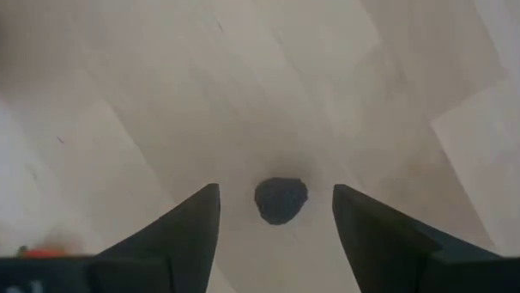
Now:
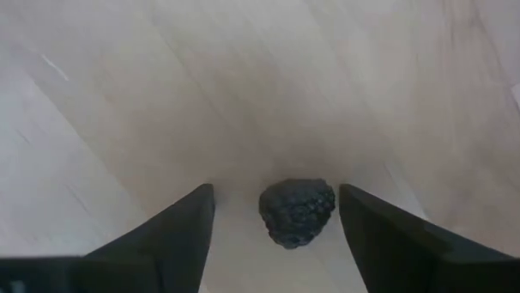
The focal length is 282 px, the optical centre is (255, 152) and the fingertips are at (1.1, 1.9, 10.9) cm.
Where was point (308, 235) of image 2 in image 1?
[288, 217]
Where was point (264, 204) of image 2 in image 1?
[257, 195]
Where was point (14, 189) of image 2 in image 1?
[85, 182]
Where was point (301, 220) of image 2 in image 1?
[283, 206]
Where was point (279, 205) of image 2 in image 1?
[268, 196]
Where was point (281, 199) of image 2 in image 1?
[269, 192]
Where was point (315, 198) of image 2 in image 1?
[293, 192]
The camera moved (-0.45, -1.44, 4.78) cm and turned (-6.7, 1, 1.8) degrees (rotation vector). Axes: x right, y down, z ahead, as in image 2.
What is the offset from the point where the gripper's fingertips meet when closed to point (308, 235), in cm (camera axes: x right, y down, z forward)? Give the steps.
Match in image 1: (288, 217)
Lens distortion: small
Without the rotation = (288, 217) rotated by (6.7, -1, -1.8) degrees = (284, 182)
Parallax in y = 182 - 235 = -53 px
Pixels from centre = 182 - 152 = 30 px
Depth = (focal length * move down - pixels from centre * move ahead) / parallax = (282 * (-1.44) - 30 * 4.78) / (-53) = (-406.08 - 143.4) / (-53) = -549.48 / (-53) = 10.4 cm
Right of the camera = (x - centre x) * depth / focal length = (308 - 255) * 10.4 / 282 = 2.0 cm
Down from the camera = (y - centre y) * depth / focal length = (235 - 152) * 10.4 / 282 = 3.1 cm
Offset = (right, down, depth) - fingertips = (2.0, 3.1, 10.4) - (1.1, 1.9, 10.9) = (0.9, 1.2, -0.5) cm
Would the fingertips close on that exact spot? yes
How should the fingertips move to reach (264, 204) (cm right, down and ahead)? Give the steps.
Match in image 1: (257, 195)
Lens distortion: small
Without the rotation = (257, 195) rotated by (6.7, -1, -1.8) degrees = (253, 162)
Parallax in y = 162 - 204 = -42 px
Pixels from centre = 162 - 152 = 10 px
Depth = (focal length * move down - pixels from centre * move ahead) / parallax = (282 * (-1.44) - 10 * 4.78) / (-42) = (-406.08 - 47.8) / (-42) = -453.88 / (-42) = 10.8 cm
Right of the camera = (x - centre x) * depth / focal length = (264 - 255) * 10.8 / 282 = 0.3 cm
Down from the camera = (y - centre y) * depth / focal length = (204 - 152) * 10.8 / 282 = 2.0 cm
Offset = (right, down, depth) - fingertips = (0.3, 2.0, 10.8) - (1.1, 1.9, 10.9) = (-0.8, 0.1, -0.1) cm
Would the fingertips close on that exact spot? yes
